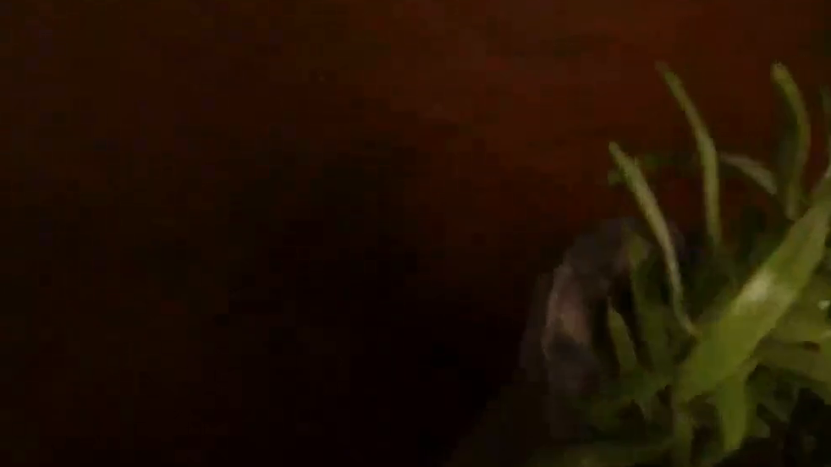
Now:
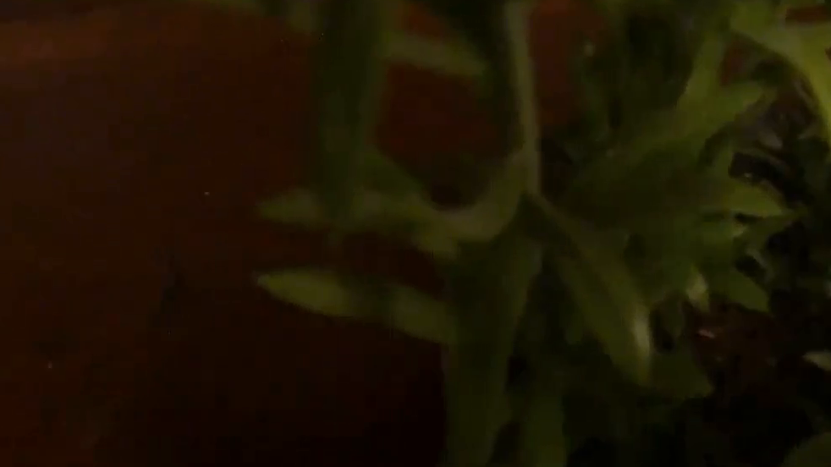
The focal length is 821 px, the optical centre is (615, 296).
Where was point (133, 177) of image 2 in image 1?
[257, 60]
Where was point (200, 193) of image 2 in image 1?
[313, 78]
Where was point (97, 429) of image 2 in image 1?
[257, 241]
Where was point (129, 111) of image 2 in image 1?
[244, 9]
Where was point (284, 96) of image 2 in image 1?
[368, 13]
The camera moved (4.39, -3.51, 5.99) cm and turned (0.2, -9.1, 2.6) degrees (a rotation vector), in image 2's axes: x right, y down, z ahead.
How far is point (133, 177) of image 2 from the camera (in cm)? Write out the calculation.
Match in image 1: (257, 60)
Lens distortion: too large to triangulate
Estimated depth: about 18.3 cm
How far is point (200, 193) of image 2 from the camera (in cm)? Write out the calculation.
Match in image 1: (313, 78)
Lens distortion: too large to triangulate
Estimated depth: about 18.5 cm
